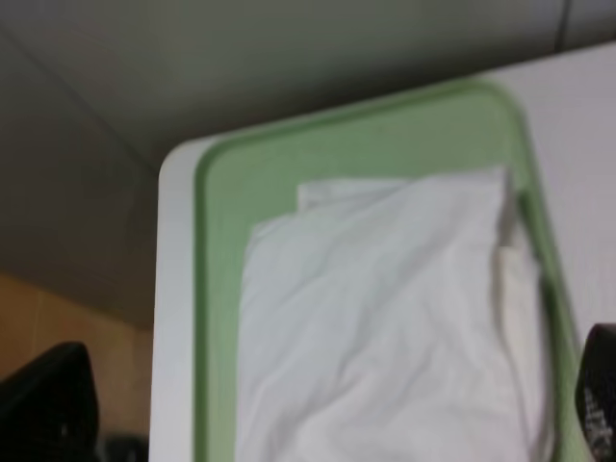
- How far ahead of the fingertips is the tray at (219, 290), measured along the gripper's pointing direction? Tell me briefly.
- Around 288 mm to go.
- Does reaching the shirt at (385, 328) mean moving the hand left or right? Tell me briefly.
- Right, no doubt.
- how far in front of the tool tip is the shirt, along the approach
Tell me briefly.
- Estimated 234 mm.
